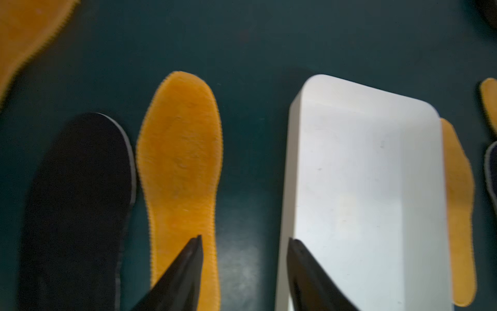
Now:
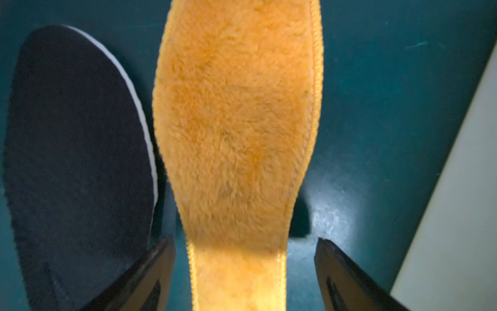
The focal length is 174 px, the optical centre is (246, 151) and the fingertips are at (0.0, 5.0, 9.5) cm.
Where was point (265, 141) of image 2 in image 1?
[196, 162]
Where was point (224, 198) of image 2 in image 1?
[174, 194]
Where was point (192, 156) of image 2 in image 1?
[157, 172]
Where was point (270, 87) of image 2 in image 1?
[197, 137]
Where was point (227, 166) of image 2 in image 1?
[176, 176]
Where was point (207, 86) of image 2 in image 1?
[167, 137]
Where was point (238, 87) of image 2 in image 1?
[183, 138]
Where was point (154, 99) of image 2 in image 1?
[138, 144]
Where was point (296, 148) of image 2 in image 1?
[213, 164]
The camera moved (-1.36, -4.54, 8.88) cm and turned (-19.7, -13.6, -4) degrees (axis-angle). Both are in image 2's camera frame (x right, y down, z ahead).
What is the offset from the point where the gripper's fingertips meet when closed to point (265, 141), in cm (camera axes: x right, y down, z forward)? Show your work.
Same point in image 1: (196, 162)
Lens distortion: small
Corrected for the turn = (196, 162) rotated by (19.7, 13.6, 4) degrees = (239, 99)
Shift in y = 99 - 141 = -42 px
Pixels from centre = 99 - 151 = -52 px
Depth = (focal length * move down - pixels from centre * move ahead) / shift = (174 * (-4.54) - (-52) * 8.88) / (-42) = (-789.96 - (-461.76)) / (-42) = -328.2 / (-42) = 7.8 cm
Right of the camera = (x - centre x) * depth / focal length = (265 - 246) * 7.8 / 174 = 0.9 cm
Down from the camera = (y - centre y) * depth / focal length = (141 - 151) * 7.8 / 174 = -0.4 cm
From the fingertips = (right, down, depth) - fingertips = (0.9, -0.4, 7.8) - (0.0, 5.0, 9.5) = (0.9, -5.4, -1.7) cm
Between the fingers? no
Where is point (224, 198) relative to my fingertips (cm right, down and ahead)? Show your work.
Same point in image 1: (174, 194)
Lens distortion: small
Corrected for the turn = (174, 194) rotated by (19.7, 13.6, 4) degrees = (219, 129)
Shift in y = 129 - 198 = -69 px
Pixels from centre = 129 - 151 = -22 px
Depth = (focal length * move down - pixels from centre * move ahead) / shift = (174 * (-4.54) - (-22) * 8.88) / (-69) = (-789.96 - (-195.36)) / (-69) = -594.6 / (-69) = 8.6 cm
Right of the camera = (x - centre x) * depth / focal length = (224 - 246) * 8.6 / 174 = -1.1 cm
Down from the camera = (y - centre y) * depth / focal length = (198 - 151) * 8.6 / 174 = 2.3 cm
From the fingertips = (right, down, depth) - fingertips = (-1.1, 2.3, 8.6) - (0.0, 5.0, 9.5) = (-1.1, -2.7, -0.9) cm
Between the fingers? no
